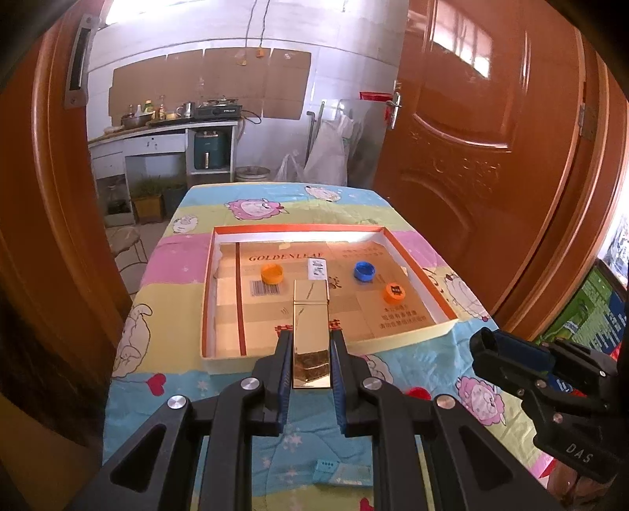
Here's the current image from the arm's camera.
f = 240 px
Input: What's the z-distance of the gold rectangular case at (311, 326) from the camera?
(a) 117 mm
(b) 485 mm
(c) 987 mm
(d) 239 mm
Output: (a)
Input: If I drew a straight line from the shallow cardboard tray at (417, 338) to the gold rectangular case at (311, 326), how long would it be?
(a) 197 mm
(b) 43 mm
(c) 20 mm
(d) 92 mm
Output: (a)
Input: Camera-to-shallow cardboard tray at (417, 338) range?
(a) 261 mm
(b) 60 mm
(c) 125 mm
Output: (a)
Input: How far into the scene is the cartoon-print tablecloth at (165, 283), counting from the camera?
(a) 172 mm
(b) 281 mm
Output: (b)
Input: How much extra depth does pixel (322, 226) have over pixel (373, 306)?
(a) 44 mm
(b) 90 mm
Output: (b)
Input: Which is at less depth: pixel (457, 279) or pixel (304, 191)?
(a) pixel (304, 191)
(b) pixel (457, 279)
Output: (b)
